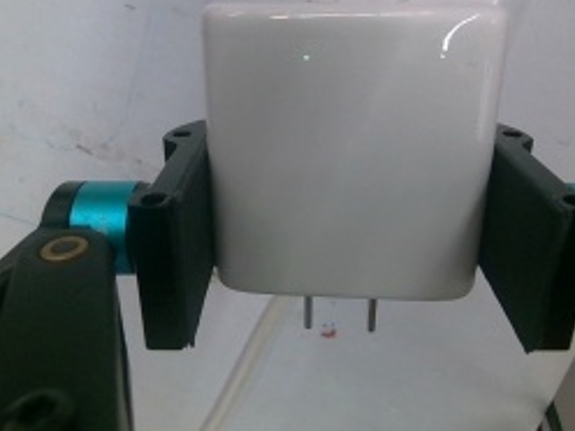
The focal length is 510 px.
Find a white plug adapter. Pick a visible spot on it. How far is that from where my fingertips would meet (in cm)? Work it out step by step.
Where the fingertips would meet: pixel (339, 186), depth: about 11.4 cm
White plug adapter: pixel (392, 205), depth: about 9.5 cm
Ahead = object depth - fingertip depth = 9.5 - 11.4 = -1.9 cm
Right of the fingertips: about 0.8 cm
Down from the fingertips: about 0.2 cm
Distance = sqrt(ahead^2 + right^2 + down^2) = sqrt((-1.9)^2 + 0.8^2 + 0.2^2) = 2.1 cm
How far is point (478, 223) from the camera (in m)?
0.10
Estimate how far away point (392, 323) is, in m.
0.31
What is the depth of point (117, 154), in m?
0.29
